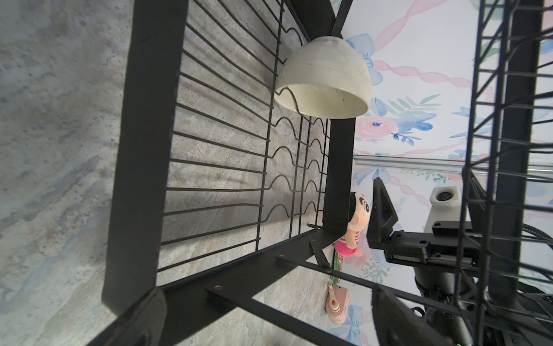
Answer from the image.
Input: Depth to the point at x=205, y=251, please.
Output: About 20.9 cm.
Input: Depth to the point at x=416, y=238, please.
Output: About 28.6 cm.
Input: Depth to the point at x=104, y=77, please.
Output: About 12.5 cm.
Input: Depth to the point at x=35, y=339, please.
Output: About 11.1 cm.
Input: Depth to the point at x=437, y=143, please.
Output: About 68.7 cm.
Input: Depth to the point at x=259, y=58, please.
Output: About 24.5 cm.
